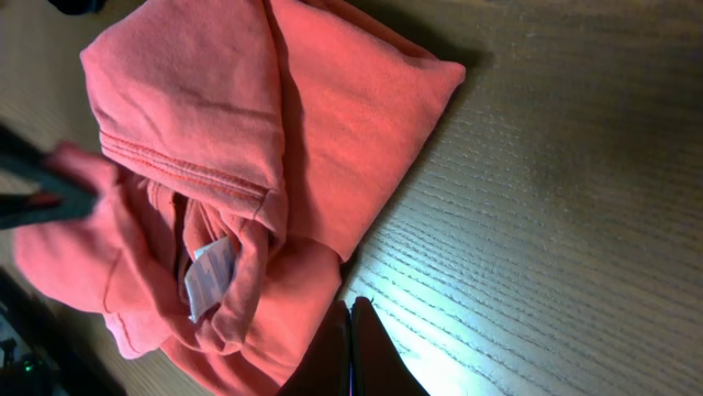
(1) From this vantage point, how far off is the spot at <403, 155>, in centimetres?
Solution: 16.9 cm
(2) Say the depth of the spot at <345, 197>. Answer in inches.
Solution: 7.2 in
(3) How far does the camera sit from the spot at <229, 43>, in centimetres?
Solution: 17.6 cm
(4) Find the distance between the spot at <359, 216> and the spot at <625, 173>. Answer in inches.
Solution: 4.6 in
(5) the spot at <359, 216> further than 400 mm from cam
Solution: no
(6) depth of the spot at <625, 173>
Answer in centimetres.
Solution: 14.5 cm
